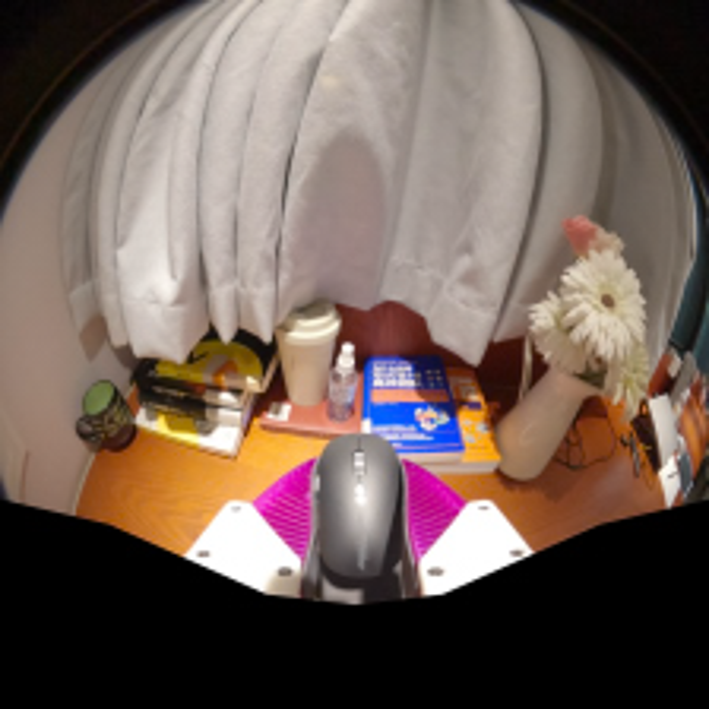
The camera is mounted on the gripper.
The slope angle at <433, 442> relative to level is 7 degrees.
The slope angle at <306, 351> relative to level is 82 degrees.
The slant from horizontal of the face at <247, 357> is 3 degrees.
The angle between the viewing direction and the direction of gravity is 51 degrees.
